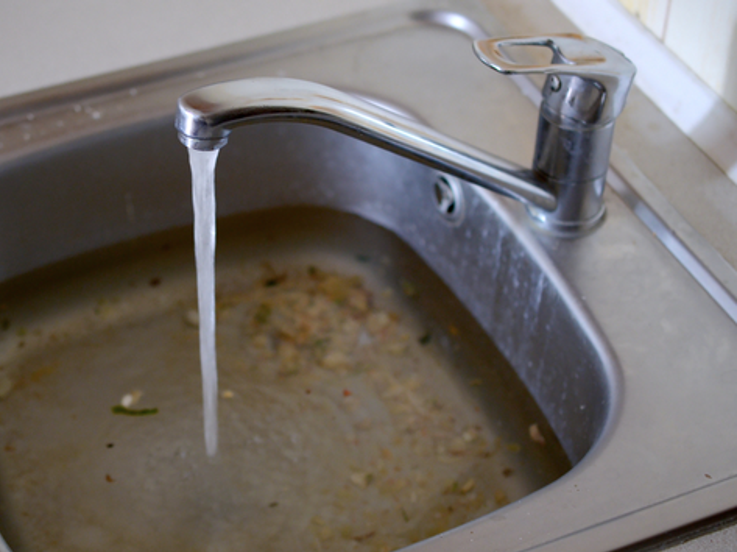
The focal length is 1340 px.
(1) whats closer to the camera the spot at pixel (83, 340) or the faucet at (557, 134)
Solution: the faucet at (557, 134)
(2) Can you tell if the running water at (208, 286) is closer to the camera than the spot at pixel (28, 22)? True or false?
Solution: true
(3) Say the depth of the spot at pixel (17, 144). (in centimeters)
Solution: 83.5 cm
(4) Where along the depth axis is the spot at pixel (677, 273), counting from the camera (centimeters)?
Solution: 75.0 cm
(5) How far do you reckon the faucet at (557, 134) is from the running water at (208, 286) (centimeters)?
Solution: 20.8 cm
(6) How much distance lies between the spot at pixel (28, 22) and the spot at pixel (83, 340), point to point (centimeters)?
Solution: 23.1 cm
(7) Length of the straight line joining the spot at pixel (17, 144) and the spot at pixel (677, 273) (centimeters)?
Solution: 40.3 cm
